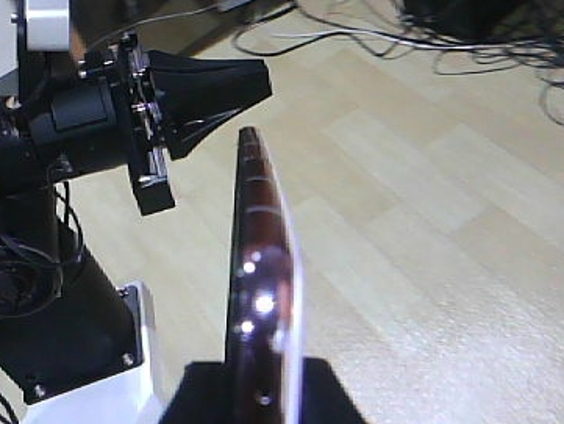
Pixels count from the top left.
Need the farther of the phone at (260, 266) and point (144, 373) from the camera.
Point (144, 373), I'd say.
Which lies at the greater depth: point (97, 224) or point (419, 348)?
Point (97, 224), I'd say.
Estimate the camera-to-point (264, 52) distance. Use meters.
Close to 2.24 m.
